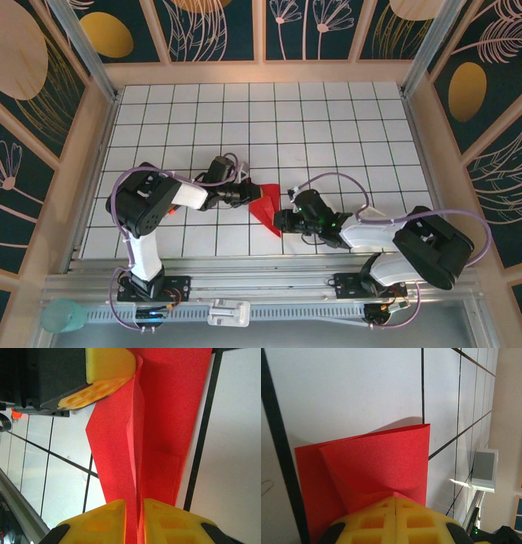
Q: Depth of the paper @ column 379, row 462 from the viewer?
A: 3.2 inches
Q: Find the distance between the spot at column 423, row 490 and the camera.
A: 4.8 inches
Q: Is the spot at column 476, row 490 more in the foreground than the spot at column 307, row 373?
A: No
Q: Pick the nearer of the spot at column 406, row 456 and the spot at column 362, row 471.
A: The spot at column 362, row 471
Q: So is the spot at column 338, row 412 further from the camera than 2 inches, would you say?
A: Yes
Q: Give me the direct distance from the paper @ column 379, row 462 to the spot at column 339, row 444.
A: 0.9 inches
